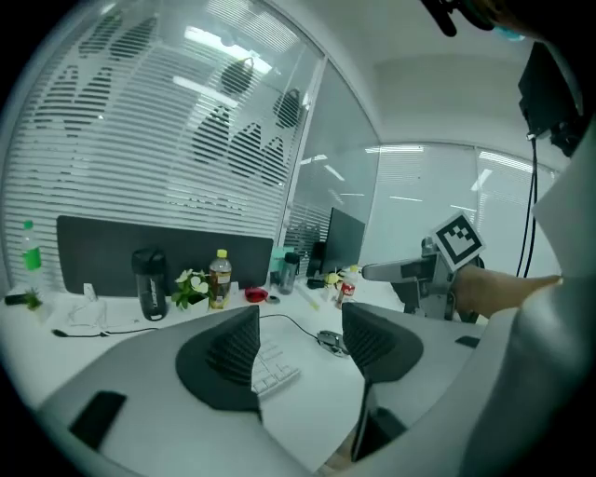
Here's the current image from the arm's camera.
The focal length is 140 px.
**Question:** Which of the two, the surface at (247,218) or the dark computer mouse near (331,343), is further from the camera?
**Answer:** The surface at (247,218)

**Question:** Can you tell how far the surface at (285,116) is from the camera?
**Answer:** Roughly 587 millimetres

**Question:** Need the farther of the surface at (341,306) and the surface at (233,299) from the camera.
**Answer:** The surface at (341,306)

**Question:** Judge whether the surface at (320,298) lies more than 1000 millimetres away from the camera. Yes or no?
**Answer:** No

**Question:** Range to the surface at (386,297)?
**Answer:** Roughly 799 millimetres

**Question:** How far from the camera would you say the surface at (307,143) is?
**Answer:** Roughly 691 millimetres

